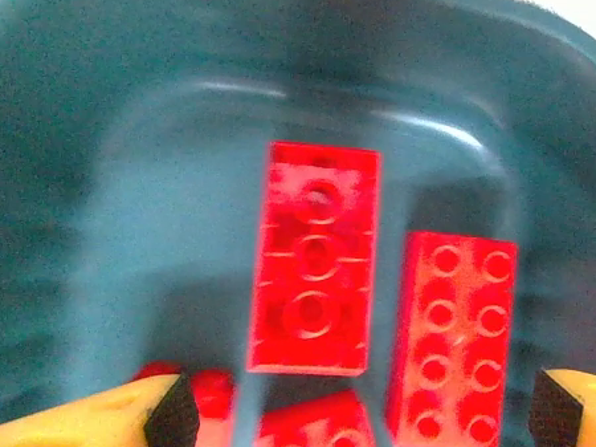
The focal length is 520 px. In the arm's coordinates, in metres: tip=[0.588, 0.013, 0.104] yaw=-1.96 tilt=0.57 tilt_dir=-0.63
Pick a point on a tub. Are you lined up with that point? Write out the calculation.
Tub: pixel (594, 147)
Spot straight below the gripper: (336, 348)
Error right in the image ≈ 0.067 m
Error up in the image ≈ 0.053 m
Image right, in the arm's axes = (cos(yaw), sin(yaw)) = (cos(-1.96), sin(-1.96)) = (-0.379, -0.925)
Image up, in the arm's axes = (-sin(yaw), cos(yaw)) = (0.925, -0.379)
Move = error right · image right + error up · image up = 0.067 · (-0.379, -0.925) + 0.053 · (0.925, -0.379) = (0.024, -0.082) m
Target = tip + move = (0.588, 0.013) + (0.024, -0.082) = (0.612, -0.069) m
Distance to move = √(0.024² + (-0.082)²) = 0.085 m
Lined up (within 0.02 m)? 0.085 ≥ 0.02, so no
